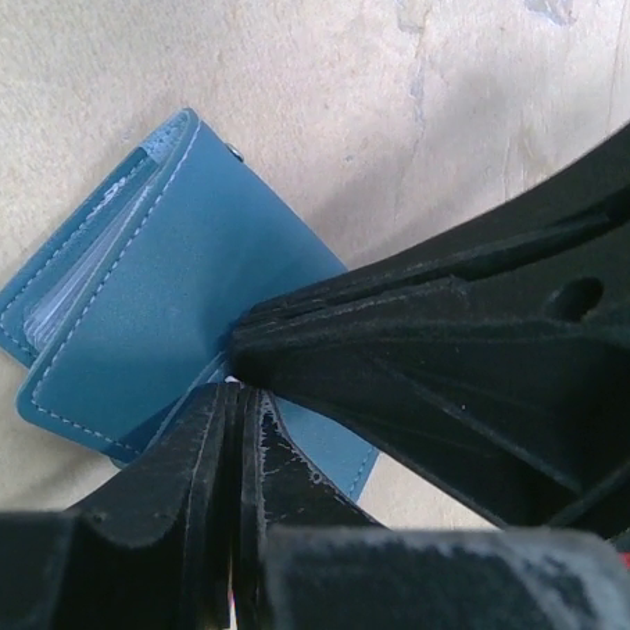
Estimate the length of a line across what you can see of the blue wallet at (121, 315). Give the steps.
Real size: about 7.9 cm
Endpoints: (18, 410), (265, 185)
Size in the image = sqrt((265 - 18)^2 + (410 - 185)^2) = 334 px
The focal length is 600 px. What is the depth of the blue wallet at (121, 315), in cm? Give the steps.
Distance from the camera = focal length * real size / size in the image = 600 * 7.9 / 334 = 14.2 cm
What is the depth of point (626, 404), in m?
0.108
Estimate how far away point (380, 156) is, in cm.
19.4
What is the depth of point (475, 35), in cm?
20.9
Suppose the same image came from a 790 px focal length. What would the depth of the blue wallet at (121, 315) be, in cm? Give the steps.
Distance from the camera = focal length * real size / size in the image = 790 * 7.9 / 334 = 18.7 cm
